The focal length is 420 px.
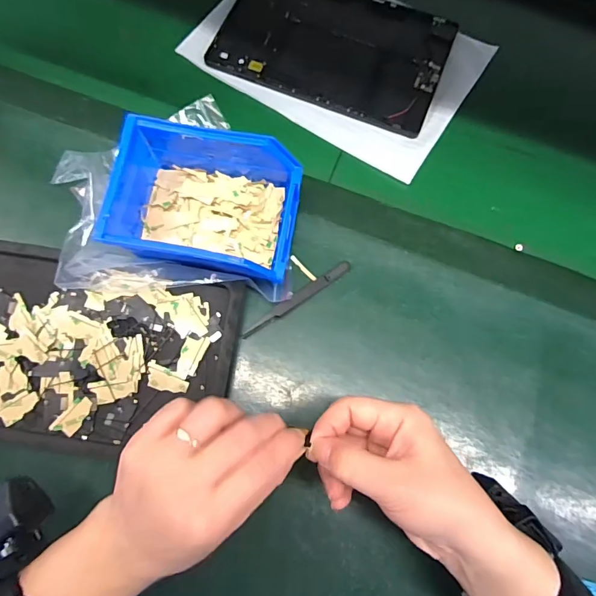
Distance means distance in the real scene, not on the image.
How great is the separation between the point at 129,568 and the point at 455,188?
0.41 m

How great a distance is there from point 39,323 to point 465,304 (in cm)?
36.7

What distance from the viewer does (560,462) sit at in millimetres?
346

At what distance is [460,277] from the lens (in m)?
0.38

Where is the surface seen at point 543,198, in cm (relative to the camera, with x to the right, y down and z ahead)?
(25.0, -10.1, 43.1)

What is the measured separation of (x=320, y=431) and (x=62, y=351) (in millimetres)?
233

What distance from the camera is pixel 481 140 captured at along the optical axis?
43.9cm

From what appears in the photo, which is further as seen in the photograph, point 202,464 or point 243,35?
point 243,35

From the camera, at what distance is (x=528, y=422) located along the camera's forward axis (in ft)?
1.17

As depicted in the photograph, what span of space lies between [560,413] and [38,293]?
46.0 cm

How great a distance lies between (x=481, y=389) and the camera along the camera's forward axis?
1.198ft

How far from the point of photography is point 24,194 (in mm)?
412

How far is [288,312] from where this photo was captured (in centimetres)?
37.1

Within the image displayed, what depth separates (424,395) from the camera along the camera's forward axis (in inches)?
14.11

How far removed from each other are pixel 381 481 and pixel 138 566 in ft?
0.45

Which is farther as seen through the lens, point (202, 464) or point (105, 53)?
point (105, 53)

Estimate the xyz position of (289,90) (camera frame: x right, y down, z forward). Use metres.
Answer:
(-0.009, -0.219, 0.446)

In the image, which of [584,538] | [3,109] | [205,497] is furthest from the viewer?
[3,109]

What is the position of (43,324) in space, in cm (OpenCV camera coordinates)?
(-21.4, 2.2, 35.4)

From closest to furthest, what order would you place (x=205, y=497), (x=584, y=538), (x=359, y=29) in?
(x=205, y=497) → (x=584, y=538) → (x=359, y=29)

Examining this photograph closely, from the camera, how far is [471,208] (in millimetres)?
423

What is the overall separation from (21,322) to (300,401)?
245 mm

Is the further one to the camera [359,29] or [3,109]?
[359,29]
